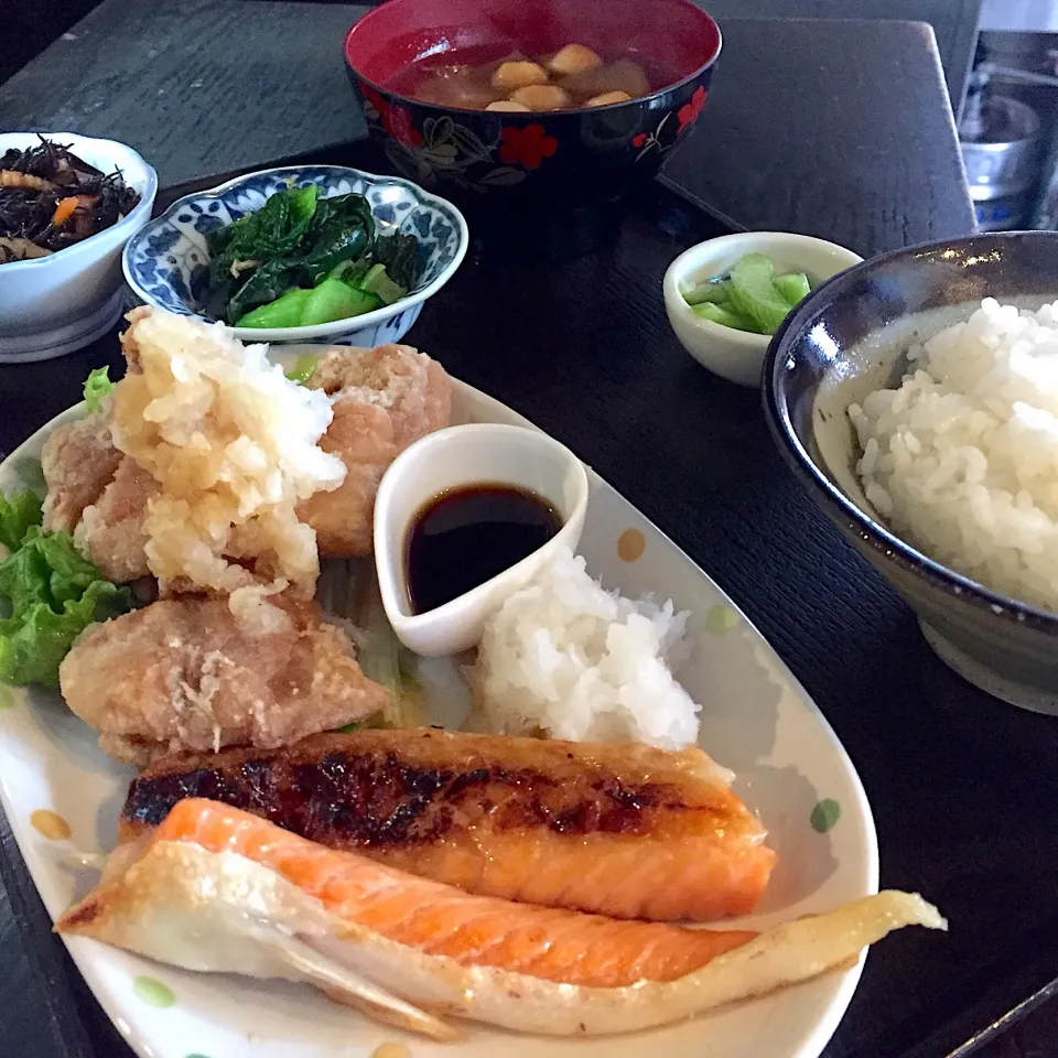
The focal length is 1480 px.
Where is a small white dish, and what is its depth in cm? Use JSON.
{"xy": [456, 472], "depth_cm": 40.9}
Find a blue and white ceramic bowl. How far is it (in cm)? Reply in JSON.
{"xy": [196, 215], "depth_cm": 48.6}
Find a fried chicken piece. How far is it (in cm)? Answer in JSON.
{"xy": [212, 679], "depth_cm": 35.5}
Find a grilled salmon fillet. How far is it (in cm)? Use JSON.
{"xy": [439, 937], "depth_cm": 32.2}
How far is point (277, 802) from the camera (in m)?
0.342
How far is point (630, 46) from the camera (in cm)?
52.8
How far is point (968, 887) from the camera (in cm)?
34.1
